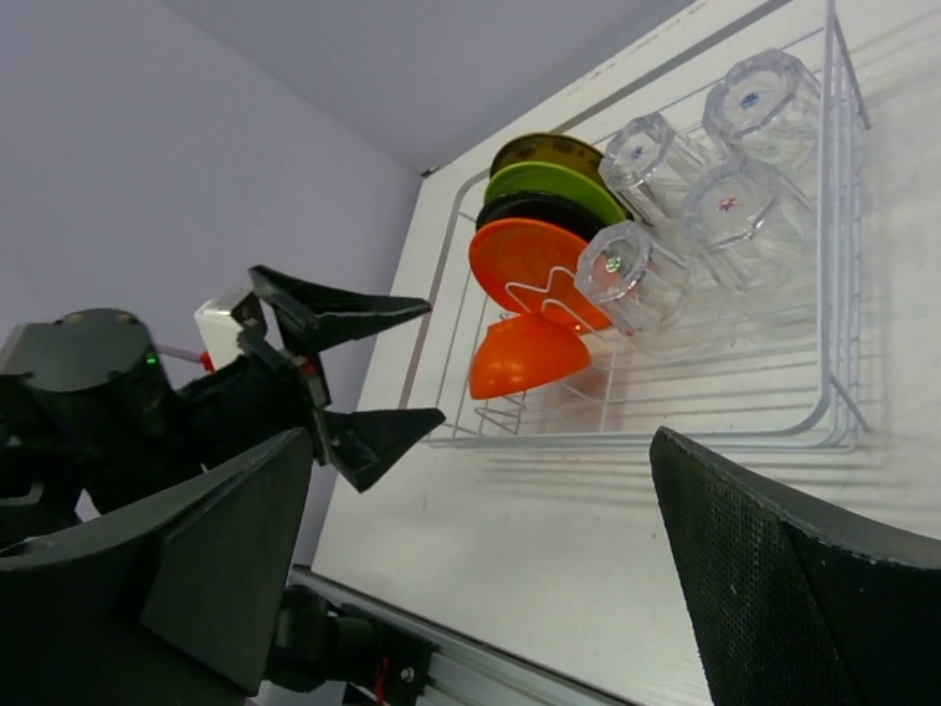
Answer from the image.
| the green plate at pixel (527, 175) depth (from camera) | 51 cm |
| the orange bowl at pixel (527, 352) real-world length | 9 cm |
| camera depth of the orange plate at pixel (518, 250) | 52 cm |
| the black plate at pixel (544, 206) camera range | 49 cm |
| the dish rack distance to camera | 40 cm |
